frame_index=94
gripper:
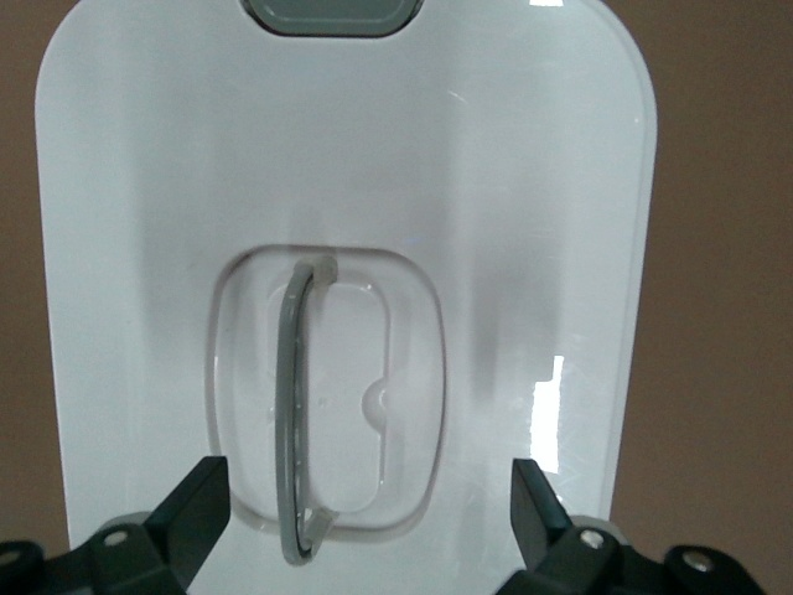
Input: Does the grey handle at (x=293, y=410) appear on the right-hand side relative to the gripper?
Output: No
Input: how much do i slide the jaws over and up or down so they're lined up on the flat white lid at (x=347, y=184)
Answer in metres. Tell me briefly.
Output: I'd say 0.009 m to the left and 0.104 m up.
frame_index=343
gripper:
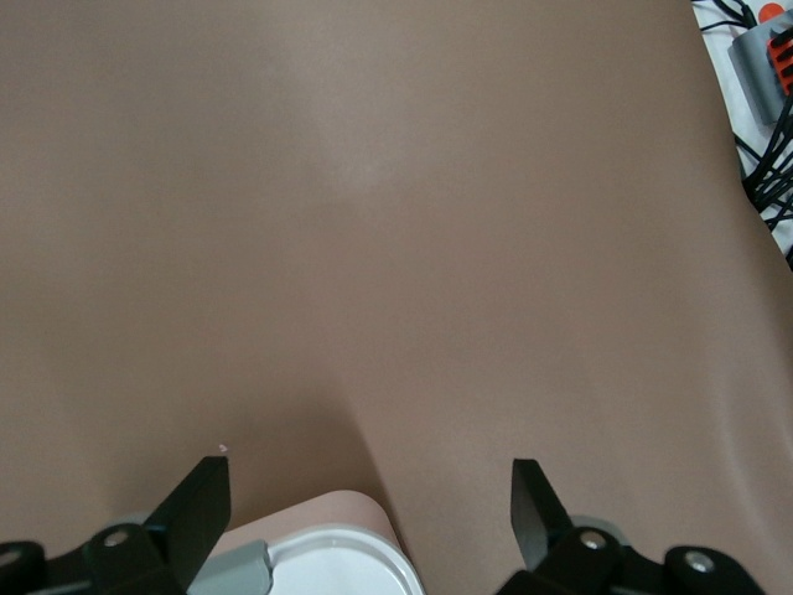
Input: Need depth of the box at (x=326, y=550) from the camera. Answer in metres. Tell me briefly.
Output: Close to 0.317 m.
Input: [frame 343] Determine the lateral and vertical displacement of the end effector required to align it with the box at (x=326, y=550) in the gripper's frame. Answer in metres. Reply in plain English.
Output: 0.039 m to the left and 0.115 m down in the gripper frame.
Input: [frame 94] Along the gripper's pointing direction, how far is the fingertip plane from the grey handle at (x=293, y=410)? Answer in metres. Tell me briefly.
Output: That'd be 0.010 m.
